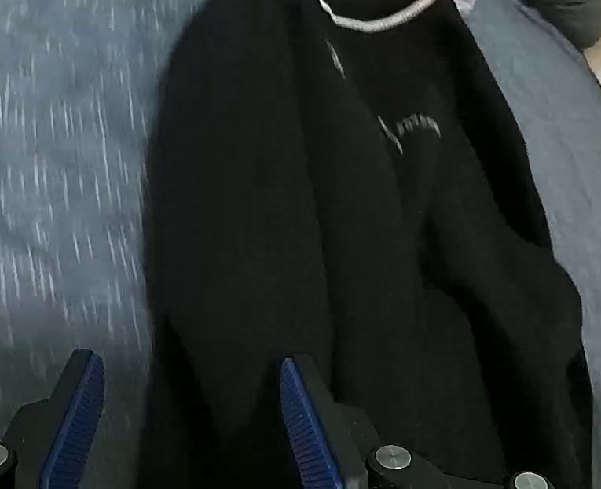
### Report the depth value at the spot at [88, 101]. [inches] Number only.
6.9

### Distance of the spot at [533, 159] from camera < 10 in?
no

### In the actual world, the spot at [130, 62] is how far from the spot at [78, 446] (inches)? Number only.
6.7

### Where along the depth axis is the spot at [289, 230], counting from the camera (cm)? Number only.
14.8

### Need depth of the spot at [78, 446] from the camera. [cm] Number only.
8.1

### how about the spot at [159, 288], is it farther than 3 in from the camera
yes

